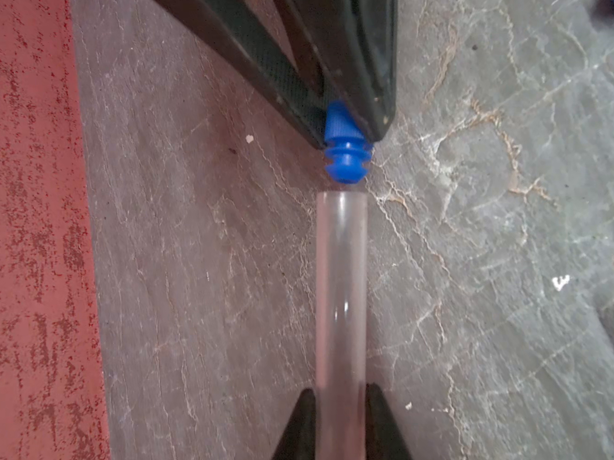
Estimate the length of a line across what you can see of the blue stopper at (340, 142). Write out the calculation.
Actual size ≈ 1.3 cm
Edges: (325, 142), (367, 142)
Size in the image = 367 − 325 = 42 px
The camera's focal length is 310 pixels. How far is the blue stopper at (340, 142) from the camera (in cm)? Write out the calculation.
Depth = focal length × actual size / size in the image = 310 × 1.3 / 42 = 9.6 cm
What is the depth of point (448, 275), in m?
0.133
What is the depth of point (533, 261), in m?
0.116
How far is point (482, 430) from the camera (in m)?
0.124
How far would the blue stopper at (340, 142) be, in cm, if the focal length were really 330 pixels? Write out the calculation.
Depth = focal length × actual size / size in the image = 330 × 1.3 / 42 = 10.2 cm
